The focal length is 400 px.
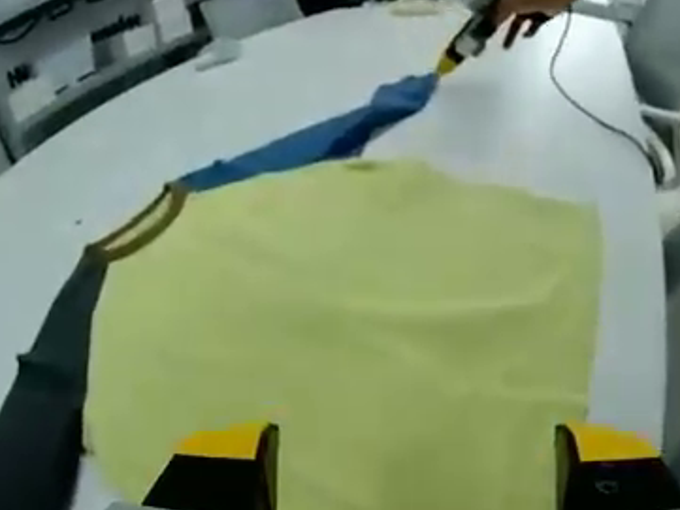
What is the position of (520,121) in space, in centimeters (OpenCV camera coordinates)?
(22.6, -17.3, 45.4)

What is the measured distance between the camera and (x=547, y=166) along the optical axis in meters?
0.368

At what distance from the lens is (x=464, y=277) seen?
0.880 feet

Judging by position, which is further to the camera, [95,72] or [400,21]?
[95,72]

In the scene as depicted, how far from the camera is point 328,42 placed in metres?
0.952

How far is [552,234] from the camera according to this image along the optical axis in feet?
0.944

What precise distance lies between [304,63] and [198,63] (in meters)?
0.340

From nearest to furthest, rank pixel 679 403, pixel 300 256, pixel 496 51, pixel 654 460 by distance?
pixel 654 460
pixel 679 403
pixel 300 256
pixel 496 51

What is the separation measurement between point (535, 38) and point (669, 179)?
21.11 inches

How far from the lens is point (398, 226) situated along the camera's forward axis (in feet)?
1.049

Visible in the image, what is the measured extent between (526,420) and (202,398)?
0.614 feet

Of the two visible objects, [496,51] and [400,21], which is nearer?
[496,51]

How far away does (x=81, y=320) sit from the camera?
288 millimetres

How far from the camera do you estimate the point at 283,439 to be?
199 mm

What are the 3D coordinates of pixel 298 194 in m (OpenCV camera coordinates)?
(-0.040, -0.056, 0.375)

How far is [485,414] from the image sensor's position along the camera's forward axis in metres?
0.191

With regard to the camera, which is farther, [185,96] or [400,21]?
[400,21]

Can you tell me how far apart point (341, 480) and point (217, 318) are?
142 millimetres

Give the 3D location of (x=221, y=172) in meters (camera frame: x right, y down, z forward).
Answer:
(-0.136, -0.091, 0.433)

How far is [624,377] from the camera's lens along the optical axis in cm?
18.7

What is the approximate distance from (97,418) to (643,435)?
333 mm

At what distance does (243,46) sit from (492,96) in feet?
2.892

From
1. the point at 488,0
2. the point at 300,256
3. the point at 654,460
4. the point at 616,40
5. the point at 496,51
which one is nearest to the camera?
the point at 654,460
